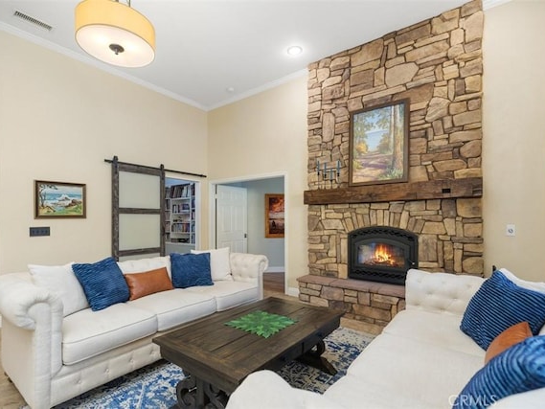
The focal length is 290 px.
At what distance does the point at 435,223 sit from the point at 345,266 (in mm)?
1299

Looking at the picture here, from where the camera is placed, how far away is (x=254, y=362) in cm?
161

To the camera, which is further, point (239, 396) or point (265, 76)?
point (265, 76)

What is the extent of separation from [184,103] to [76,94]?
77.2 inches

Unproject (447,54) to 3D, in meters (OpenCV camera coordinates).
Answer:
(2.10, -1.80, 3.49)

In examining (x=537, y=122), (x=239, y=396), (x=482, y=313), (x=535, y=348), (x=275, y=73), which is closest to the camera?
(x=535, y=348)

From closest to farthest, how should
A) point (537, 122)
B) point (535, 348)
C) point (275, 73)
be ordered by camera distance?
1. point (535, 348)
2. point (537, 122)
3. point (275, 73)

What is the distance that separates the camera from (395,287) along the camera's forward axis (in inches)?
142

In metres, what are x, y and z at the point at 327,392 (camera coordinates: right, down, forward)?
(0.25, 0.87, 1.33)

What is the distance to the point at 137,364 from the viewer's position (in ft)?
7.34

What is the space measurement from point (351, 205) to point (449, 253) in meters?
1.32

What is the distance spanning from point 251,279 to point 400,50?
3566 millimetres

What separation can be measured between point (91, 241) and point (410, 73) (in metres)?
4.98

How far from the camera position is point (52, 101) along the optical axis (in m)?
3.77

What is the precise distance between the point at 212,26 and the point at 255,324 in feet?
11.3

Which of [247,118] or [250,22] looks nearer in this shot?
[250,22]

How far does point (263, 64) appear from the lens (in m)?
4.47

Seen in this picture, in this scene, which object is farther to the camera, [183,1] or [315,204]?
[315,204]

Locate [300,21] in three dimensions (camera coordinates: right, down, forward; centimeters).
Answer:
(34, -224, 351)

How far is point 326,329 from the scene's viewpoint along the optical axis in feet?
7.33

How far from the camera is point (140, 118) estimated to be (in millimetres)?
4814

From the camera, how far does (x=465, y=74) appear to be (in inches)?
133

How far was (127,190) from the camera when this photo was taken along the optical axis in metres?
4.63
